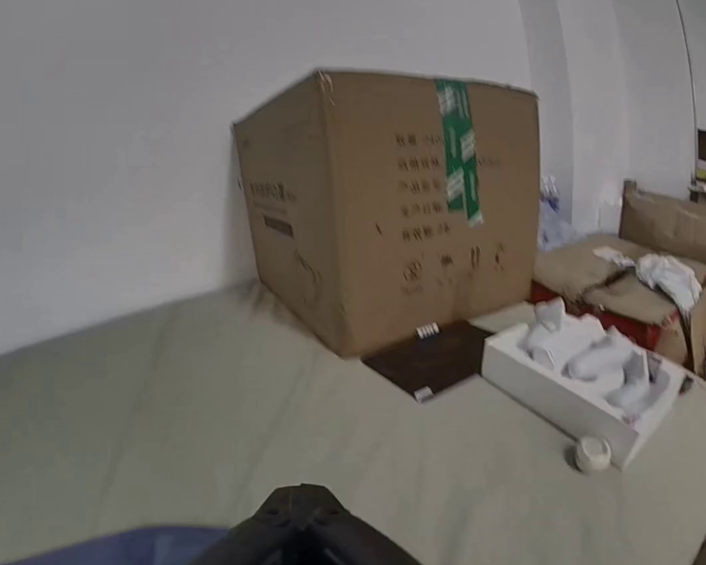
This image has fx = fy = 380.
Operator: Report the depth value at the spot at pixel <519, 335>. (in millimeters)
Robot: 579
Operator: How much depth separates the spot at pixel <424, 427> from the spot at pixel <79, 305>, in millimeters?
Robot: 423
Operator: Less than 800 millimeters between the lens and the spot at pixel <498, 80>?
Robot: no
